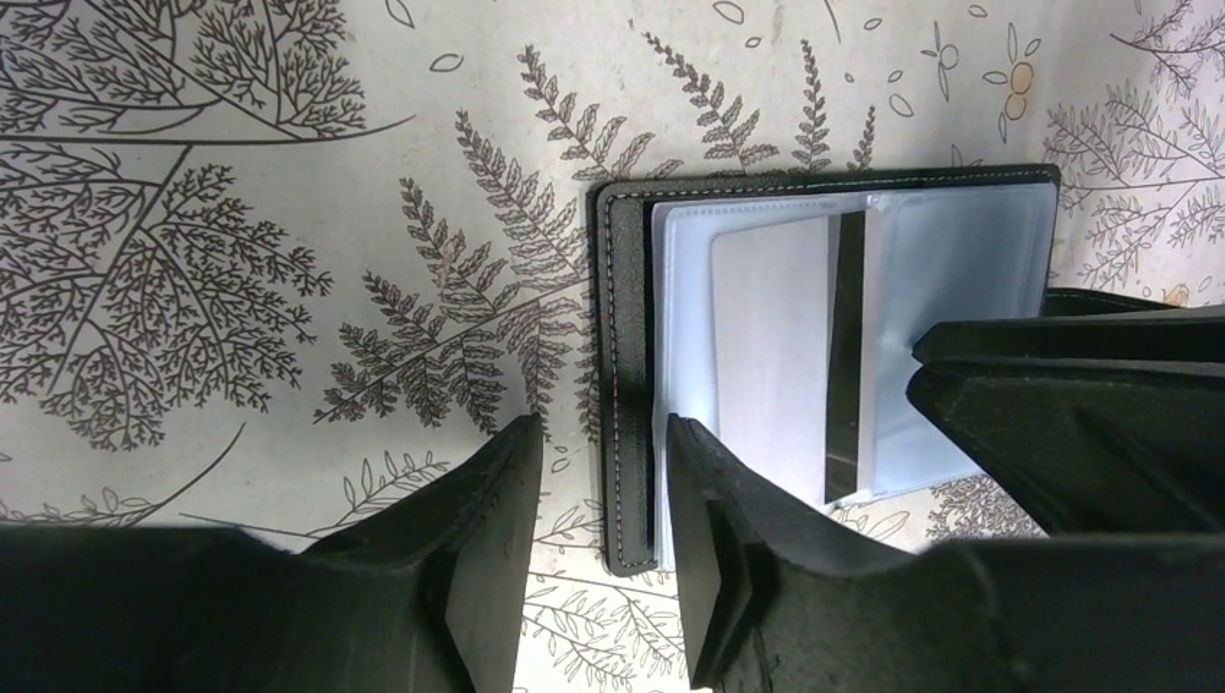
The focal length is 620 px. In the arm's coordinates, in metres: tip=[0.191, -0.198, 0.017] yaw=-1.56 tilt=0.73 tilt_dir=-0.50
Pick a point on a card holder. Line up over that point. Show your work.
Card holder: pixel (632, 205)
Going straight down, the gripper lands at: (595, 421)
Offset right in the picture ~ 0.010 m
Offset up in the picture ~ 0.053 m
Picture right, in the arm's axes = (cos(yaw), sin(yaw)) = (cos(-1.56), sin(-1.56)) = (0.011, -1.000)
Picture up, in the arm's axes = (-sin(yaw), cos(yaw)) = (1.000, 0.011)
Move = offset right * picture right + offset up * picture up = 0.010 * (0.011, -1.000) + 0.053 * (1.000, 0.011) = (0.053, -0.009) m
Goal = tip + move = (0.191, -0.198) + (0.053, -0.009) = (0.244, -0.207) m
Length of the move = sqrt(0.053**2 + (-0.009)**2) = 0.054 m
Lined up already (within 0.02 m)? 0.054 >= 0.02, so no
